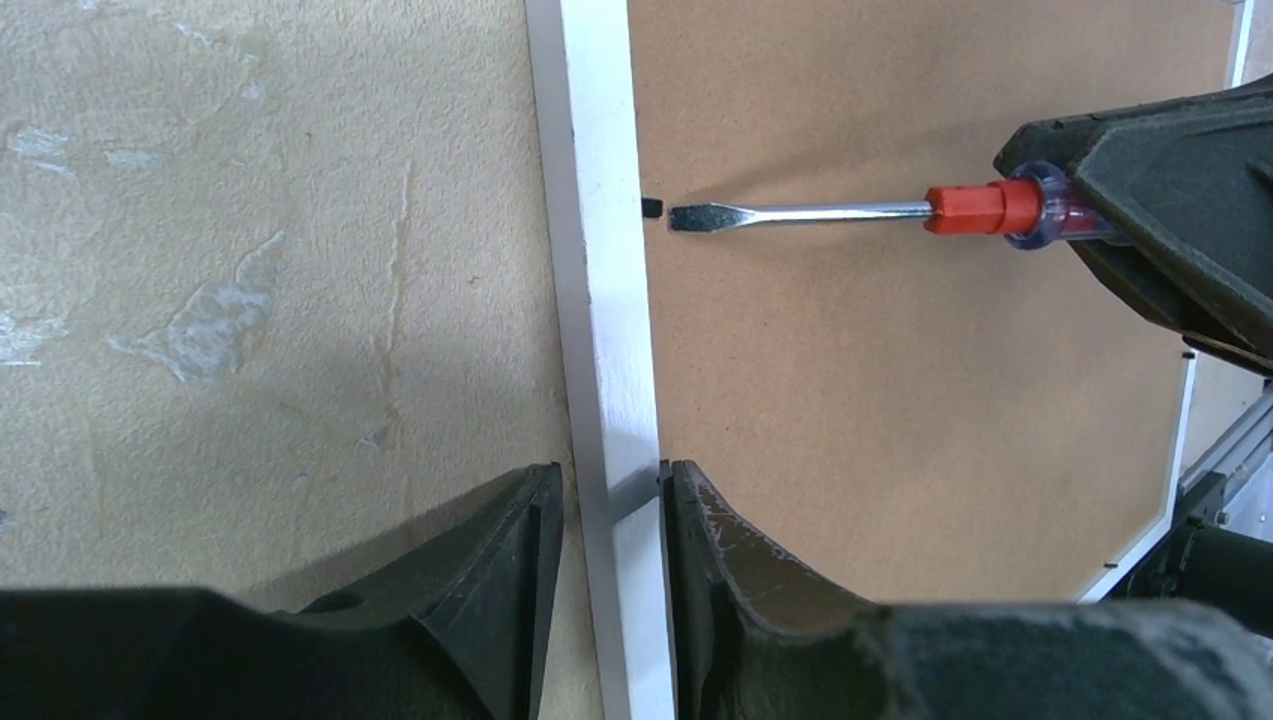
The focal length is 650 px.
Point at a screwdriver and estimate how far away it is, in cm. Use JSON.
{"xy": [1027, 209], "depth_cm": 14.3}
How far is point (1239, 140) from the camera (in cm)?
13.1
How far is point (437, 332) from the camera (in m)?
0.131
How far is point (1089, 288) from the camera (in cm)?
30.9
